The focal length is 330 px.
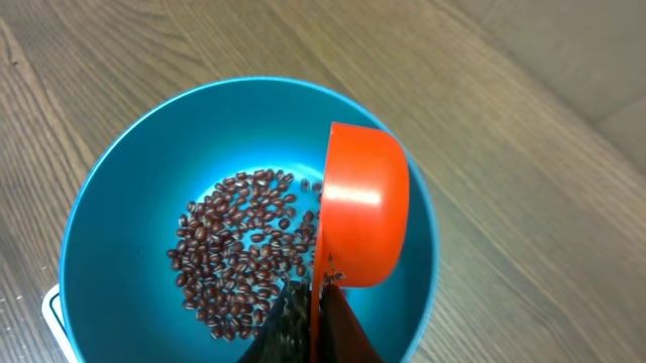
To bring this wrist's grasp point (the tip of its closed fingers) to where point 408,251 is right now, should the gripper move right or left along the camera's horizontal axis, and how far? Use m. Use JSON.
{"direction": "right", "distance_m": 0.045}

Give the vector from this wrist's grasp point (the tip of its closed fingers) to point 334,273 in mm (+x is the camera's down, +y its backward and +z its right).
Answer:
(-4, -13, 5)

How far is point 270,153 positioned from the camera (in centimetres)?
21.9

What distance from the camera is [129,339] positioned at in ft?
0.50

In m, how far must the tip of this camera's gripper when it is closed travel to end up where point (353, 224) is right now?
0.03

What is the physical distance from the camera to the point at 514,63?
12.55 inches

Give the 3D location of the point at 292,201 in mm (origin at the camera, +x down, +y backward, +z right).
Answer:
(14, -215, -18)

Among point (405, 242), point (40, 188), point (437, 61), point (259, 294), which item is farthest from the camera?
point (437, 61)

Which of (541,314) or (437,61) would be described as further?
(437,61)

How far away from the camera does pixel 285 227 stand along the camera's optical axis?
0.21 metres

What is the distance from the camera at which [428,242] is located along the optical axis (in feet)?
0.50

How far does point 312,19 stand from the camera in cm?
32.3

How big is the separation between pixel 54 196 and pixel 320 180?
20.8 cm

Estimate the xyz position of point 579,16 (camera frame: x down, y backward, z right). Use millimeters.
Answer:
(-131, -260, 208)

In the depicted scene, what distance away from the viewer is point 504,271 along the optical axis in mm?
250

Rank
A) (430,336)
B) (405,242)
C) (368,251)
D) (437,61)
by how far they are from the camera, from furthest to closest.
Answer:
(437,61), (430,336), (405,242), (368,251)

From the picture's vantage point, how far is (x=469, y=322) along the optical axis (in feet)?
0.77

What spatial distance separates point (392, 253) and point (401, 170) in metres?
0.03

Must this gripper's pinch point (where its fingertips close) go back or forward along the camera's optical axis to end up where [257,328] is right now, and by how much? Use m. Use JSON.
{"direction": "forward", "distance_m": 0.093}

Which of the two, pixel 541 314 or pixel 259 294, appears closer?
pixel 259 294

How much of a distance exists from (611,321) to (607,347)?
0.76 inches

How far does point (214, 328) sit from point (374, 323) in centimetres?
9.1

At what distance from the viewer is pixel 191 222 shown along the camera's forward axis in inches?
7.95

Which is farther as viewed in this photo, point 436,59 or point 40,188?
point 436,59

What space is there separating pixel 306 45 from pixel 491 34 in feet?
0.62

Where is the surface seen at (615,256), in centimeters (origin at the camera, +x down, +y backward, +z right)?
(6.1, -25.8, 23.4)

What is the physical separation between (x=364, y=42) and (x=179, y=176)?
218 mm
